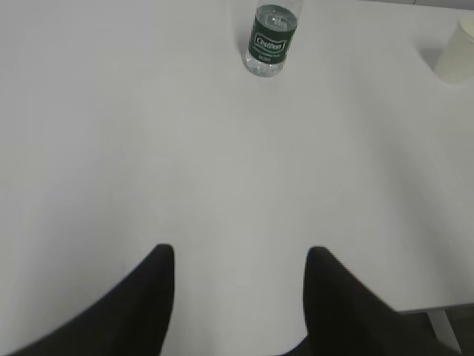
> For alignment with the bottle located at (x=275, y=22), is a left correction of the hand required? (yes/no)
no
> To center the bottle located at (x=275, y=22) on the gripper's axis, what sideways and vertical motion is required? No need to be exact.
4 cm right, 8 cm up
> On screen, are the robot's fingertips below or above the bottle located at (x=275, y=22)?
below
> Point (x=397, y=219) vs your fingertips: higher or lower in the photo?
higher
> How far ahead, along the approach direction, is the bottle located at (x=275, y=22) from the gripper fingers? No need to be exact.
40 cm
